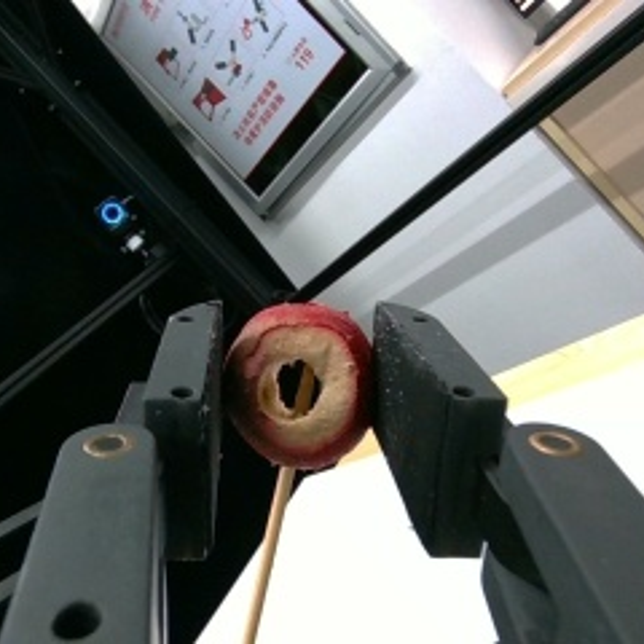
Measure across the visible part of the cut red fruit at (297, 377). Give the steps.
Actual size ≈ 3.0 cm
Edge pixels: (297, 304), (297, 468)
Size in pixels = 468 − 304 = 164 px
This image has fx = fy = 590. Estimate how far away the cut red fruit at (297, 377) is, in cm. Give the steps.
Distance from the camera = focal length × actual size ÷ size in pixels = 590 × 3.0 ÷ 164 = 10.8 cm
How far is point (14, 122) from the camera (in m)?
1.578
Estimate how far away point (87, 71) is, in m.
1.693
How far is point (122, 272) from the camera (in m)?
1.601
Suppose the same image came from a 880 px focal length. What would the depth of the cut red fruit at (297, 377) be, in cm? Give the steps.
Distance from the camera = focal length × actual size ÷ size in pixels = 880 × 3.0 ÷ 164 = 16.1 cm
